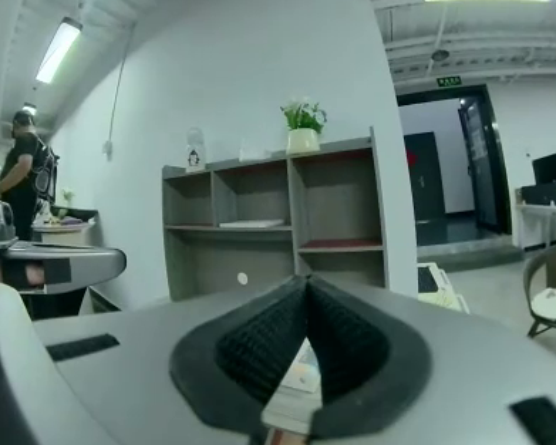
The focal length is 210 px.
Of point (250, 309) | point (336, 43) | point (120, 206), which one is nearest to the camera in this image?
point (250, 309)

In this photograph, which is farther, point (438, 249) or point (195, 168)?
point (438, 249)

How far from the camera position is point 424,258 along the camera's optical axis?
94.96 inches

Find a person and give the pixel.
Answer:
[26,167]

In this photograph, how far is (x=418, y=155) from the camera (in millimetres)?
3077

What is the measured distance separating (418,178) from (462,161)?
79.2cm

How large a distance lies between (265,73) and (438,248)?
284.1cm

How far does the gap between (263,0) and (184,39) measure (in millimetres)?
520

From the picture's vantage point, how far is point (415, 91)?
2263 mm

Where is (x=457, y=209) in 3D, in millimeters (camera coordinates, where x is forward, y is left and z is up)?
(2833, -2896, 79)

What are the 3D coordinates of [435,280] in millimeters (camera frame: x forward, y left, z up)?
(1064, -886, -378)

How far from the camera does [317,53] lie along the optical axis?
606mm

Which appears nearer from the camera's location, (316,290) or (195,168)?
(316,290)

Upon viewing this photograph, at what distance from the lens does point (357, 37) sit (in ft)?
1.757

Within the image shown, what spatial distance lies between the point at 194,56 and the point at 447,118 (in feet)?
11.893

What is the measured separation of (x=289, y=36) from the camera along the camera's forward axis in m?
0.642

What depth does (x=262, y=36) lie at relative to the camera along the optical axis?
27.25 inches

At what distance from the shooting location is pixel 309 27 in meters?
0.604
